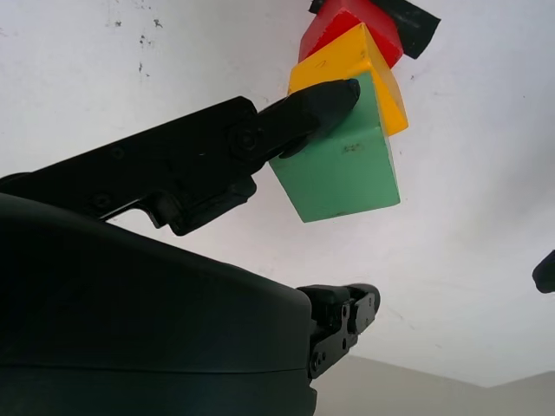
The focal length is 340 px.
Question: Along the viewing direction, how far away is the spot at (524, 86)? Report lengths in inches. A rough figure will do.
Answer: 10 inches

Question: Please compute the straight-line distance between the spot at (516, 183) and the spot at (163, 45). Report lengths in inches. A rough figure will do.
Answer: 13 inches

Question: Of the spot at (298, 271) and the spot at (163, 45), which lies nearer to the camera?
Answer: The spot at (163, 45)

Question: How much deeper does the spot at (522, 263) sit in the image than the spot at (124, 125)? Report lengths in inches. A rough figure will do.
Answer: 4 inches

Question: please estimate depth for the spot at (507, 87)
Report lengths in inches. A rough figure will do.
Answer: 10 inches

